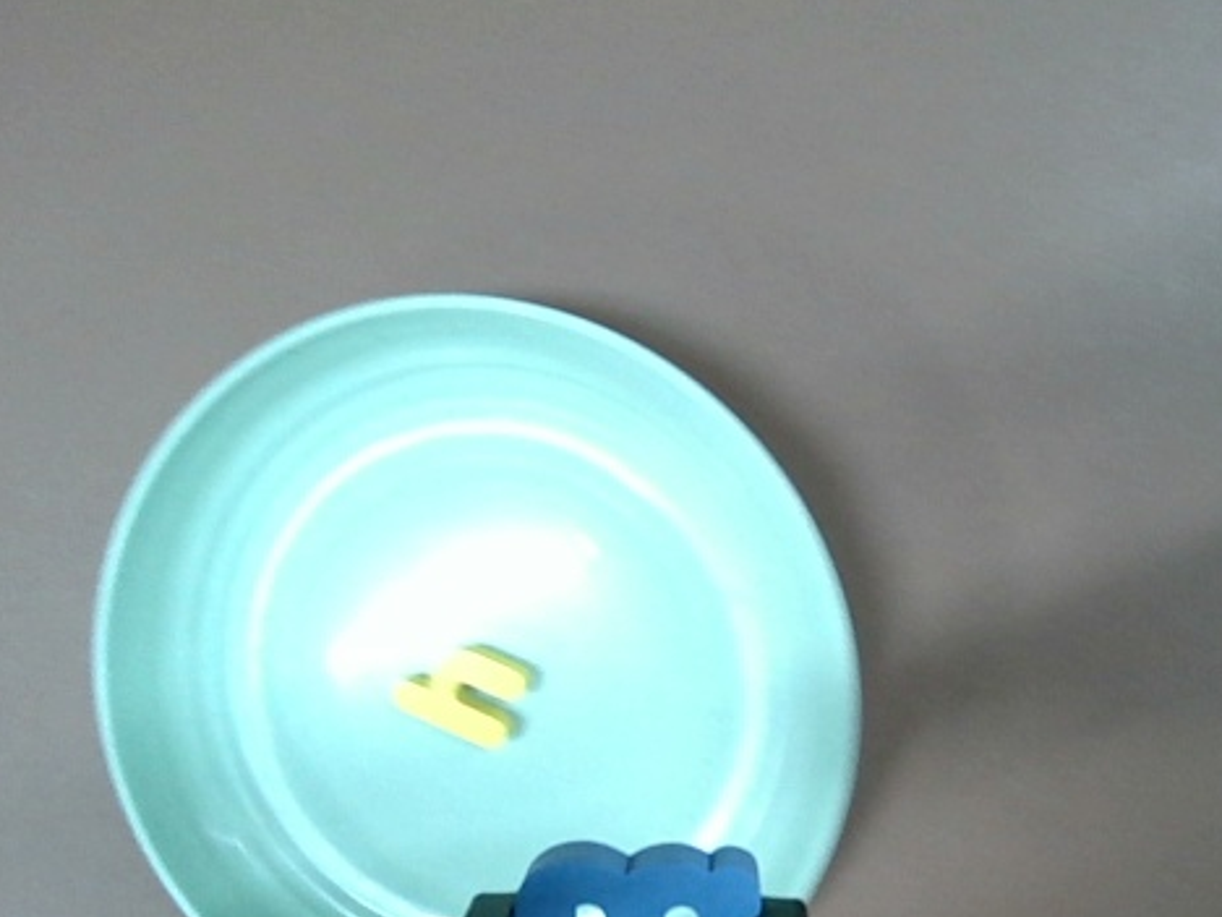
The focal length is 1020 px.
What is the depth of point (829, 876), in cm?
27.5
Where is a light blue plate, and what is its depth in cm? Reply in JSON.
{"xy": [458, 492], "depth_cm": 26.8}
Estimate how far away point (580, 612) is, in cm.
26.8
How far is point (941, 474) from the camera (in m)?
0.257
